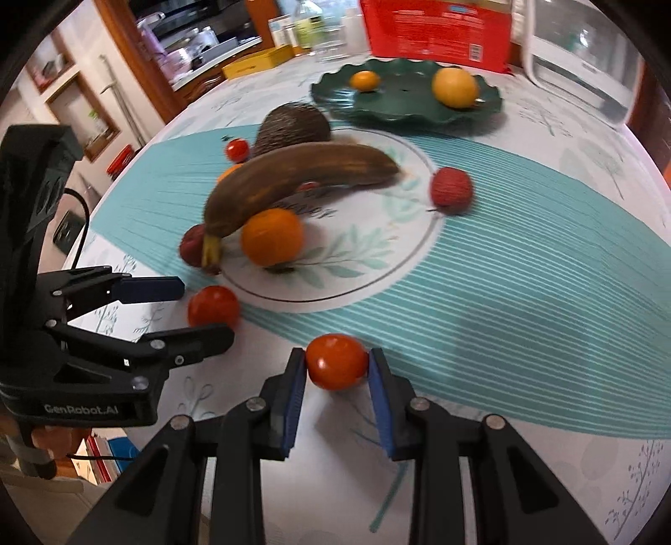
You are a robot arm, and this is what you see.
The surface at (352, 497) is at a depth of 10.1 cm.
The surface at (305, 133) and the surface at (352, 497) sit about 24.2 cm from each other.
The range from the camera to the surface at (360, 341) is 13.8 cm.
The z-distance from the camera to the surface at (374, 87) is 25.0 cm.
In camera coordinates, the surface at (419, 266) has a depth of 15.0 cm.
The camera's distance to the surface at (215, 263) is greater than its distance to the surface at (428, 455) by 9.5 cm.
The estimated depth of the surface at (305, 133) from the camera is 17.2 cm.
